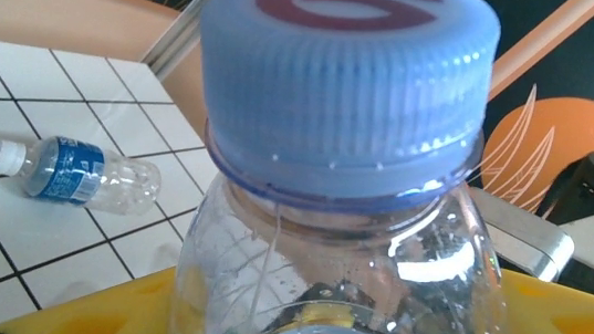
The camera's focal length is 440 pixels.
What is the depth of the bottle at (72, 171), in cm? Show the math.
Physical size ≈ 6.1 cm
Edge pixels: (67, 202), (79, 141)
Size in the image = √((79 - 67)² + (202 - 141)²) = 62 px
Distance from the camera = focal length × physical size / size in the image = 440 × 6.1 / 62 = 43.3 cm
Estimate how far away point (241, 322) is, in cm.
6.4
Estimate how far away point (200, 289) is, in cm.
7.1
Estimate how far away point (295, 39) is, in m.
0.062
